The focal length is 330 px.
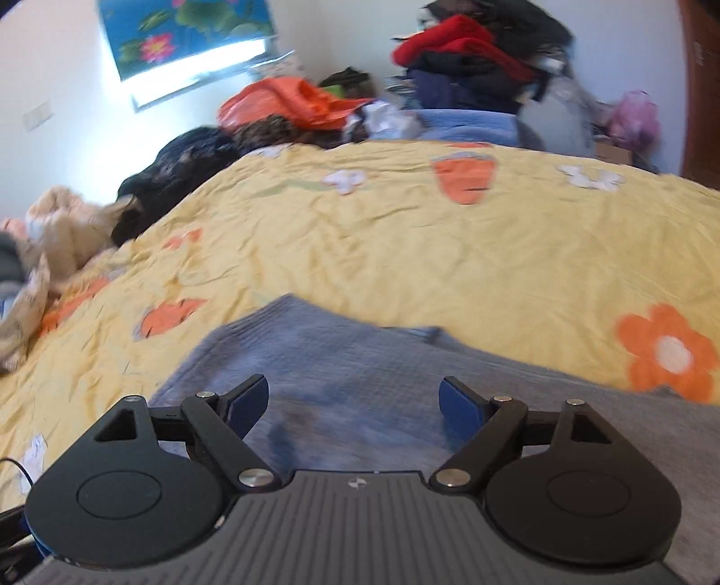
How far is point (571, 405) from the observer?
77 millimetres

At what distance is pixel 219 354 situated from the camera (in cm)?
23.1

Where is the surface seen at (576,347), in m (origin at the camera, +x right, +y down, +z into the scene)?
(0.145, 0.031, 0.185)

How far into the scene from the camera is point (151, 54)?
1.308 metres

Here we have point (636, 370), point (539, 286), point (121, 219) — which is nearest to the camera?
point (636, 370)

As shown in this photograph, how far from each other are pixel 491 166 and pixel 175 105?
2.042 meters

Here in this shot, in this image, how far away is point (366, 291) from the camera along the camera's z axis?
27.2 centimetres

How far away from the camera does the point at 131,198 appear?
587 millimetres

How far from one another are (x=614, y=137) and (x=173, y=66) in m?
2.540

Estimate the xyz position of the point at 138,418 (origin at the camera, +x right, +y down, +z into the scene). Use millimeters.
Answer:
(-54, 30, 67)

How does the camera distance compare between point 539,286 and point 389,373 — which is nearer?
point 389,373

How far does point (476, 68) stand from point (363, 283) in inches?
55.33

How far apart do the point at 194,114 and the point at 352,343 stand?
217.2 centimetres

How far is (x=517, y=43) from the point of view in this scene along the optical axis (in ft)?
3.587

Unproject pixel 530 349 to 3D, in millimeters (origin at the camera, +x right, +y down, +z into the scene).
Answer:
(113, 32, 195)

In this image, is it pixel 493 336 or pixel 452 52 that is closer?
pixel 493 336

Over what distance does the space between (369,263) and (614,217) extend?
272 mm

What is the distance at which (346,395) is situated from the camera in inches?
7.51

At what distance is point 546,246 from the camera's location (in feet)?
0.873

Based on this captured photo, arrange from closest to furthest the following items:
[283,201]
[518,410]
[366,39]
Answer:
[518,410]
[283,201]
[366,39]

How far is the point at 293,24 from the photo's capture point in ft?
6.203

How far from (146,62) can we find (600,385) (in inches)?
91.76

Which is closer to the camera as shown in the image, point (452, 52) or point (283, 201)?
point (283, 201)
